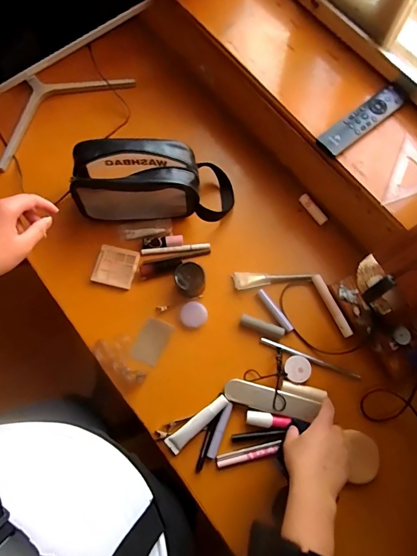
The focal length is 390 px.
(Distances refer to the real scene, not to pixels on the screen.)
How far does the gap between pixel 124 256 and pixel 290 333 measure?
12.71 inches

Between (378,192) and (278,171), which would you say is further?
(278,171)

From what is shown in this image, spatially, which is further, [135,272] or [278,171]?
[278,171]

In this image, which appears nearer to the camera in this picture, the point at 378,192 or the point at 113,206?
the point at 378,192

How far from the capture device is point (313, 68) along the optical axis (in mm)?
750

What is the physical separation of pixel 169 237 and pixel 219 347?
21.7 cm

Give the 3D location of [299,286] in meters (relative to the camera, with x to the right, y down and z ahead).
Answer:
(0.160, 0.016, 0.684)

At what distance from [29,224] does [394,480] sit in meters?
0.661

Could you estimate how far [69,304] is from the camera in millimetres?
678

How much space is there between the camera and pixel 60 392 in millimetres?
1032

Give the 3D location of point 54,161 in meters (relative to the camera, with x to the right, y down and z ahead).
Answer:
(-0.309, -0.233, 0.781)

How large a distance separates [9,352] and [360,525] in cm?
89.4

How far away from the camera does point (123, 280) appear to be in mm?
685

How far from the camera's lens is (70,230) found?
2.277 feet

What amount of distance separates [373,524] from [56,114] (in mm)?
940

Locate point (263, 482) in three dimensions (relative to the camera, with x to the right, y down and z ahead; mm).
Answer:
(84, 313, 585)

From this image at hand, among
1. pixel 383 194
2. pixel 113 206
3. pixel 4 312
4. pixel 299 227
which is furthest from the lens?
pixel 4 312

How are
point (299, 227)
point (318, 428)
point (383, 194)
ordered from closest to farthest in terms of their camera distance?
point (318, 428)
point (383, 194)
point (299, 227)

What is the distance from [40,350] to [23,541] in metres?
0.815

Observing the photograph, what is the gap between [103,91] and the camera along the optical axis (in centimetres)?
80.8

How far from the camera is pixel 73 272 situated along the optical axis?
688mm

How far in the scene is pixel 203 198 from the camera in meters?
0.767

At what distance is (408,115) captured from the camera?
655 mm
